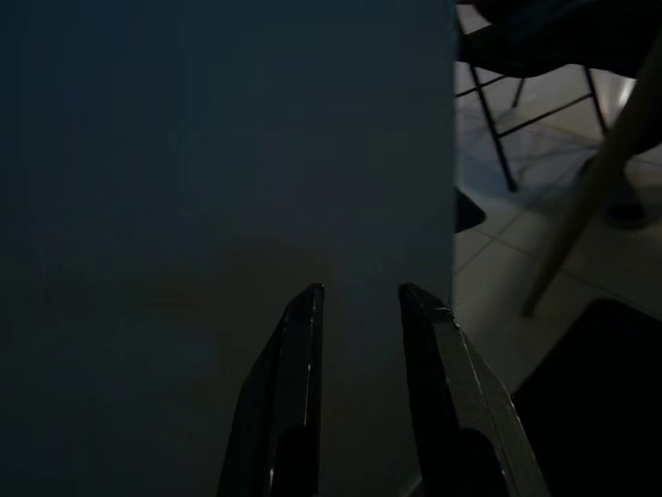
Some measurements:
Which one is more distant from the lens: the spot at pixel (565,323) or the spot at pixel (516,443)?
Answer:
spot at pixel (565,323)
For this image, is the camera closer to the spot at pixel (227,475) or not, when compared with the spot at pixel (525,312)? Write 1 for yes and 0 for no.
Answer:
1
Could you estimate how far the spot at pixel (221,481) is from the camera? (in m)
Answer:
0.068
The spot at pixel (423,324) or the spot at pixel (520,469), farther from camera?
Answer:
spot at pixel (423,324)
